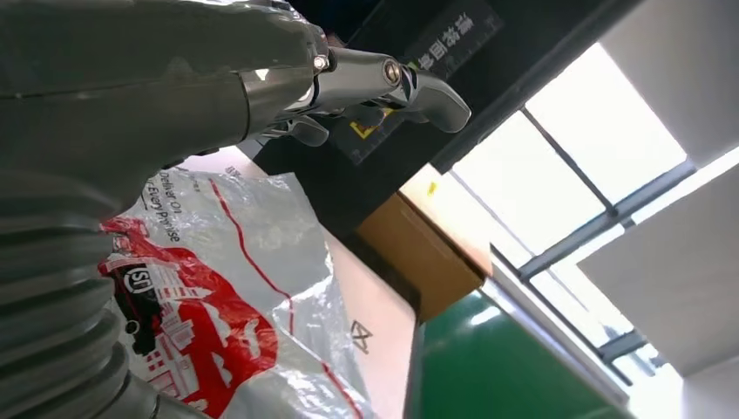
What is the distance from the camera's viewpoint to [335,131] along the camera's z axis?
0.410 metres

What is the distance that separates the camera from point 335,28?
1.062 meters

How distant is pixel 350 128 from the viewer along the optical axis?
40.6 cm
